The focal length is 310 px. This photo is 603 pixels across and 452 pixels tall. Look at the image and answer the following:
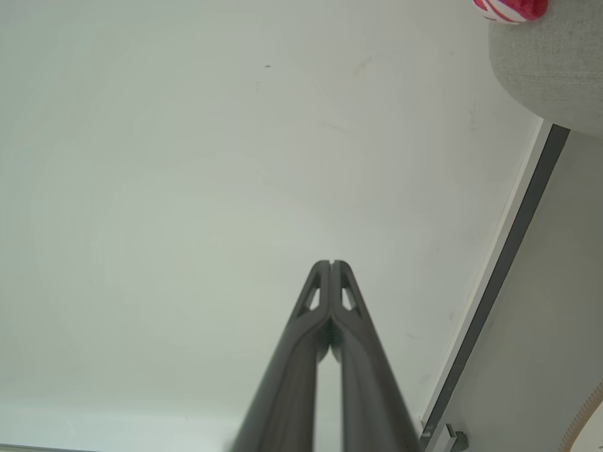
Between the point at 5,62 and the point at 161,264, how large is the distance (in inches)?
17.55

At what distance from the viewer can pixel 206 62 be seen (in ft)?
1.812

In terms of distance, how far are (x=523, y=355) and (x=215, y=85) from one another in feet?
2.775

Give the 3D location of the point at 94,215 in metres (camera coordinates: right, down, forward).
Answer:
(-0.433, -0.021, 0.689)

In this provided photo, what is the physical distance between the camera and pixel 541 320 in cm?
57.8

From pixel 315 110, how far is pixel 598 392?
1.933 ft

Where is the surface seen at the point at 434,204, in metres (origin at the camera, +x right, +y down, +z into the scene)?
(0.285, -0.047, 0.631)

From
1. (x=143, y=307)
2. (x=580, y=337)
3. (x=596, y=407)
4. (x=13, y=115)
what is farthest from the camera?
(x=143, y=307)

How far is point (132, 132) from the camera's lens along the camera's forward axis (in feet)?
2.003

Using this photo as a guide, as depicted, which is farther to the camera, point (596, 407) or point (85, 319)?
point (85, 319)

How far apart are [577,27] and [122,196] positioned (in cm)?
73.3

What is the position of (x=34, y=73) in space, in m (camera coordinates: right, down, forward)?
(-0.458, -0.261, 0.574)

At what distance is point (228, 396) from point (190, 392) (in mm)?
116

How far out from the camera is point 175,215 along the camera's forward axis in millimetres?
680

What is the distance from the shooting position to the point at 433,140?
57.8cm

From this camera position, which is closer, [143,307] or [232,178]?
[232,178]

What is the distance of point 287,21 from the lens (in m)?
0.517

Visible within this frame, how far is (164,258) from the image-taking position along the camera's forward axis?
72.9 cm

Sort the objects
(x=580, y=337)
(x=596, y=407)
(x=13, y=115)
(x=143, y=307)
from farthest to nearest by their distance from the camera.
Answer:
(x=143, y=307) → (x=13, y=115) → (x=580, y=337) → (x=596, y=407)

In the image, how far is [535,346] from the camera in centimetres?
58.3

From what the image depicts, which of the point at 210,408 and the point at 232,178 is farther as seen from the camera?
the point at 210,408

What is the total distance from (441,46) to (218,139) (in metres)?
0.427

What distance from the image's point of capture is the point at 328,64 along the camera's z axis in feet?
1.767
